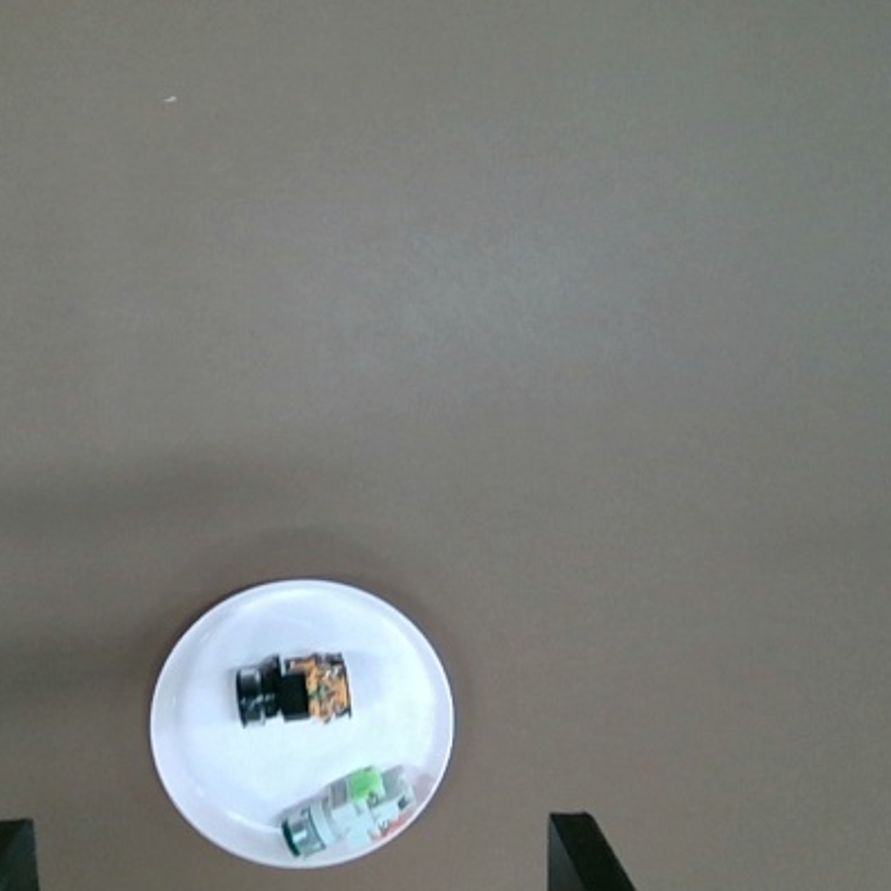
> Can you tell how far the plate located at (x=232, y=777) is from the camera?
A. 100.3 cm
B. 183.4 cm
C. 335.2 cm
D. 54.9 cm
D
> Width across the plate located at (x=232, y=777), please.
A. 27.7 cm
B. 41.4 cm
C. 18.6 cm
C
